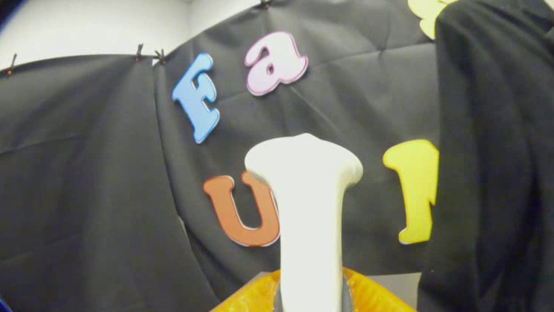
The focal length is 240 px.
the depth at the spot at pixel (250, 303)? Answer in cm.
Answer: 9.2 centimetres
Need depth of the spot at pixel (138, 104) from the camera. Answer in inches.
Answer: 31.1 inches
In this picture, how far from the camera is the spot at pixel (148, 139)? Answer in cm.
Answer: 80.6 centimetres
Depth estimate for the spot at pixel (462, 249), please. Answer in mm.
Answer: 179 millimetres
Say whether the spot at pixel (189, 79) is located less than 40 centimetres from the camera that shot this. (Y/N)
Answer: N
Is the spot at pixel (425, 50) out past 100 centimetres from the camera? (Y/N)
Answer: N
